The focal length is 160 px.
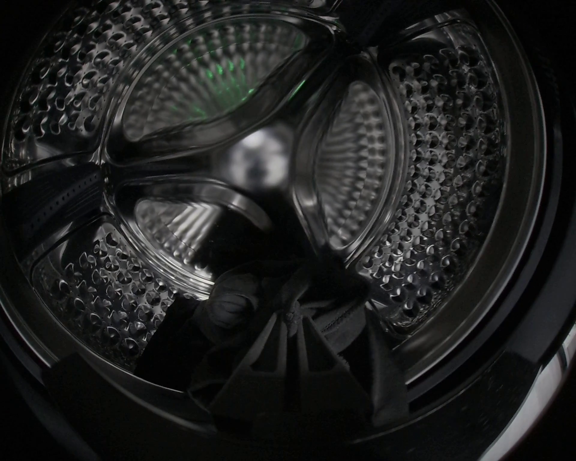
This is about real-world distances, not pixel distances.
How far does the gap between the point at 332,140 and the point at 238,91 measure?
0.468 ft

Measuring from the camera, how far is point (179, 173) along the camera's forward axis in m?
0.17

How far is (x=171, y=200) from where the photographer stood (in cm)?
19.0

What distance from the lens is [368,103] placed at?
202 mm

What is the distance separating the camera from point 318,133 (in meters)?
0.18

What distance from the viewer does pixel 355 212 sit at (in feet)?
0.92

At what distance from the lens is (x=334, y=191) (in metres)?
0.24

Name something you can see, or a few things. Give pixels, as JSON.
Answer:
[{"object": "drum", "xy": [443, 150]}]

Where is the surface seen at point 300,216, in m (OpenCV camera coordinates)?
(0.020, -0.020, 0.228)

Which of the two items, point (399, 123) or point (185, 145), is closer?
point (185, 145)

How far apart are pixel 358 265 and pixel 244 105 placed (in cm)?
33.3

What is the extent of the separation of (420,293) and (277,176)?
0.877 feet

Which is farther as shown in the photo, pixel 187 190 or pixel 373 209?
pixel 373 209

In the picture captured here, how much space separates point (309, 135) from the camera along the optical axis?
17.7 centimetres

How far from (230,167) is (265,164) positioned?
43 mm

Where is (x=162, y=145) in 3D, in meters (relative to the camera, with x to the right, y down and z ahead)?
(-0.163, -0.111, 0.154)

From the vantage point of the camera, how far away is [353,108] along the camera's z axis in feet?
0.65

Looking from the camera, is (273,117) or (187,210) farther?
(187,210)
